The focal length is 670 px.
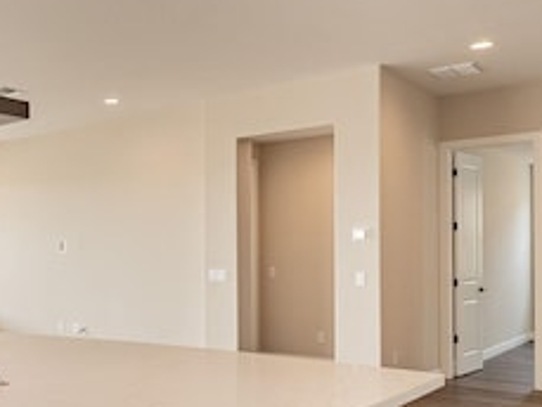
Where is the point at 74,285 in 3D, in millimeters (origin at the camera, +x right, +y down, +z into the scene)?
(-2366, 985, 7793)

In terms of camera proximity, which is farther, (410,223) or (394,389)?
(410,223)

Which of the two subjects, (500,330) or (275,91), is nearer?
(275,91)

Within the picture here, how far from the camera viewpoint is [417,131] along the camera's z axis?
6749mm

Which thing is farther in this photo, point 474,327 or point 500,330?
point 500,330

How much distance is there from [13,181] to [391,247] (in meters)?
4.96

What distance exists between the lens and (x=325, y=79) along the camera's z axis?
6142 millimetres

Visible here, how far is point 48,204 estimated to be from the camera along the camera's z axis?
8.05 m

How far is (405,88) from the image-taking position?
6.48 metres

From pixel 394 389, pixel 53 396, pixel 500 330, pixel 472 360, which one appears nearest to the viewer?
pixel 53 396

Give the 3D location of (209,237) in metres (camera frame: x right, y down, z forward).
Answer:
(-0.65, 0.35, 6.75)

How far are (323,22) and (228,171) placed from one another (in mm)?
2200

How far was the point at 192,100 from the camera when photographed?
6811 mm

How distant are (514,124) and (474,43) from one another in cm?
167

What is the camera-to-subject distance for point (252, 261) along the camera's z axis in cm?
667

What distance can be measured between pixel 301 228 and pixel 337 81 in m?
2.42

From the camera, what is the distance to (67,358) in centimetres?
236

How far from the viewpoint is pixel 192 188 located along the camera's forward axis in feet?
23.1

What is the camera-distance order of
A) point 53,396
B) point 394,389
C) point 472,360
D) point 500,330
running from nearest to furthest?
point 53,396 → point 394,389 → point 472,360 → point 500,330

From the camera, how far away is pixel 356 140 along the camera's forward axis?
5.94m

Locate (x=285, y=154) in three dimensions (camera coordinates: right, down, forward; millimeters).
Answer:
(80, -549, 8235)

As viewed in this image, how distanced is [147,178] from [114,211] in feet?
1.95

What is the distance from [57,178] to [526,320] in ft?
21.8
